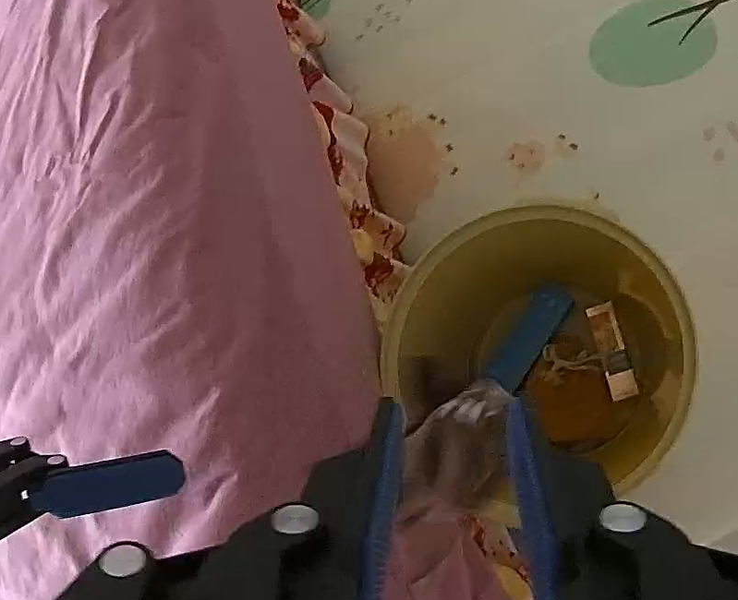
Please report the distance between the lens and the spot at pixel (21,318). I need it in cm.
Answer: 39.3 centimeters.
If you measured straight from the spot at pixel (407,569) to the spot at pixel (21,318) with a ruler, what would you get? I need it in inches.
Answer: 13.6 inches.
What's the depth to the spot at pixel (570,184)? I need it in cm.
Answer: 73.5 centimeters.
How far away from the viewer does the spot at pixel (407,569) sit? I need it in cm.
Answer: 35.4 centimeters.
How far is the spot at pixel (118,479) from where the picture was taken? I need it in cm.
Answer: 18.5 centimeters.
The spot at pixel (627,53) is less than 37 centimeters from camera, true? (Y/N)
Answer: N.
